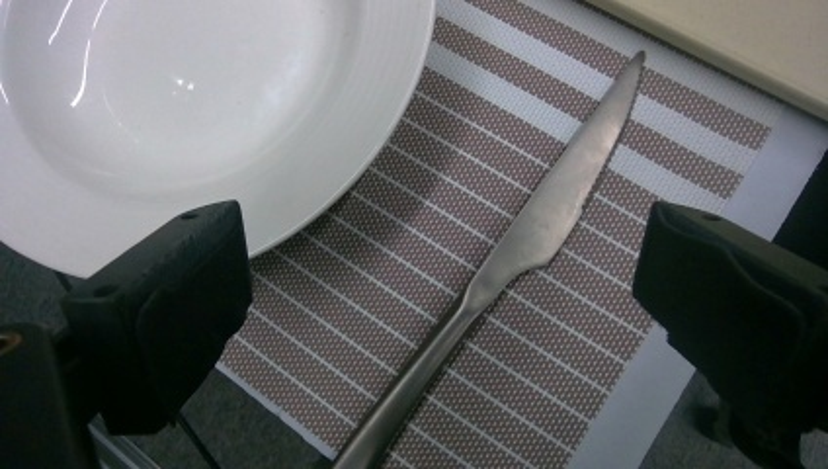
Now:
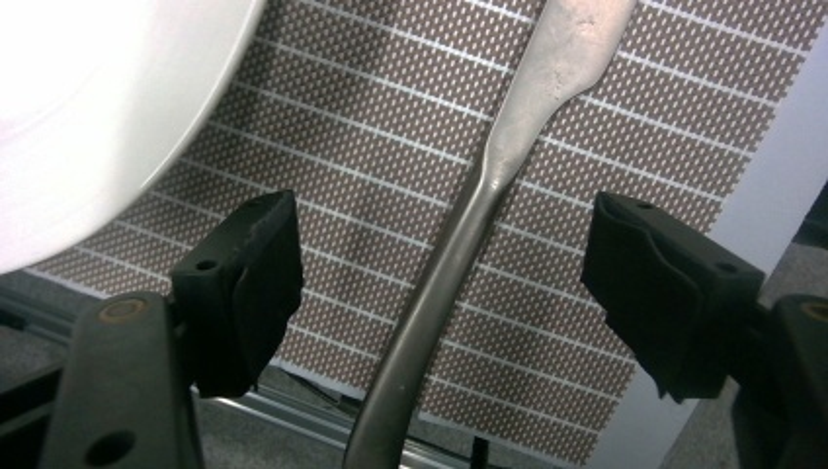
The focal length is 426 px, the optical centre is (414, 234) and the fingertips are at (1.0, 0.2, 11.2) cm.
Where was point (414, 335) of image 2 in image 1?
[388, 412]
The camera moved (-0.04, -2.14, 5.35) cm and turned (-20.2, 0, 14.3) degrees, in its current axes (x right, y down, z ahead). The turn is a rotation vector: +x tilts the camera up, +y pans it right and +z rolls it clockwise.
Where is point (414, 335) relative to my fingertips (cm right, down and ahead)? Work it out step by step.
Same point in image 1: (388, 412)
Lens distortion: small
With the camera's turn undone = (388, 412) rotated by (20.2, 0, -14.3) degrees = (413, 255)
Parallax in y = 255 − 335 = -80 px
Pixels from centre = 255 − 234 = 21 px
Depth = (focal length × move down − pixels from centre × move ahead) ÷ parallax = (426 × (-2.14) − 21 × 5.35) ÷ (-80) = (-911.64 − 112.35) ÷ (-80) = -1023.99 ÷ (-80) = 12.8 cm
Right of the camera = (x − centre x) × depth ÷ focal length = (414 − 414) × 12.8 ÷ 426 = 0.0 cm
Down from the camera = (y − centre y) × depth ÷ focal length = (335 − 234) × 12.8 ÷ 426 = 3.0 cm
From the fingertips = (right, down, depth) − fingertips = (0.0, 3.0, 12.8) − (1.0, 0.2, 11.2) = (-1.0, 2.8, 1.6) cm
Between the fingers? no
